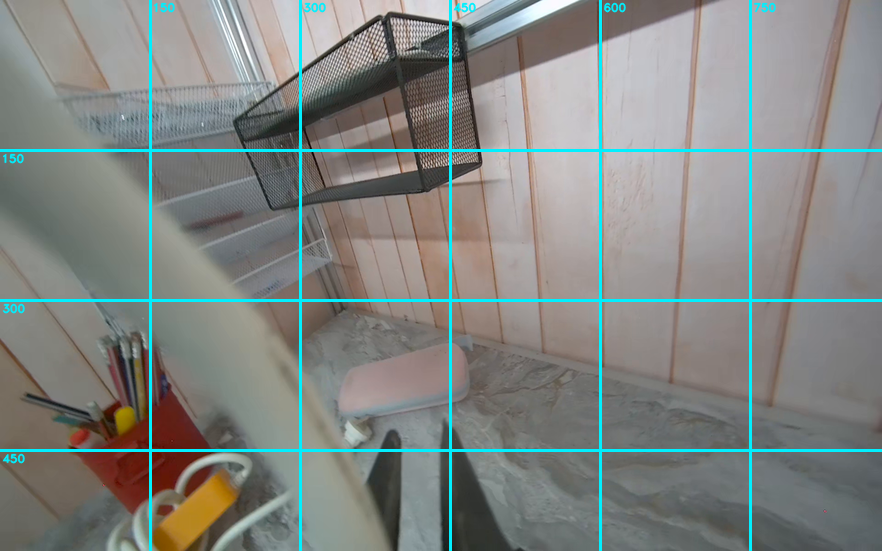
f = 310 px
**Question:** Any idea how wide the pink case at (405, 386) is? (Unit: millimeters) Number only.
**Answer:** 69

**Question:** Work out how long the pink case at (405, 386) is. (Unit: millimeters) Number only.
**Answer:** 171

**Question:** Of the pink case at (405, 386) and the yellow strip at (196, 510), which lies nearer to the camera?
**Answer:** yellow strip

